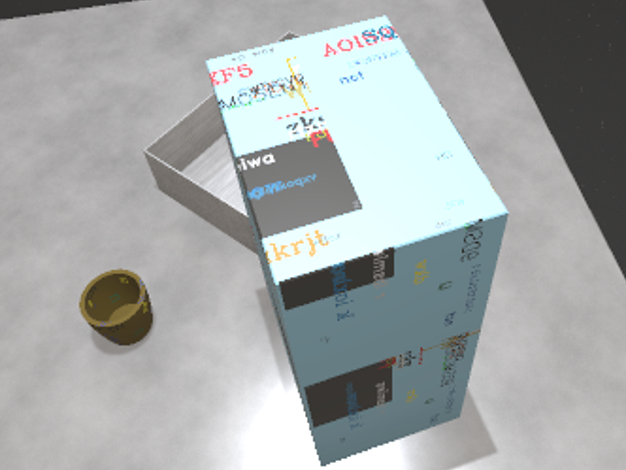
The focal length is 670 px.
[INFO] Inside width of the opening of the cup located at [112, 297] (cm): 4.2
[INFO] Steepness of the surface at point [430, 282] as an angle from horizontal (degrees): 90
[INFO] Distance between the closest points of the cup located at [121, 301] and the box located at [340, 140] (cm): 9.0
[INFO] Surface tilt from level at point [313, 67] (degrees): 0
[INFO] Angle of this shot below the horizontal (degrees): 55
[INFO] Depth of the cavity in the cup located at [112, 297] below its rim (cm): 4.0
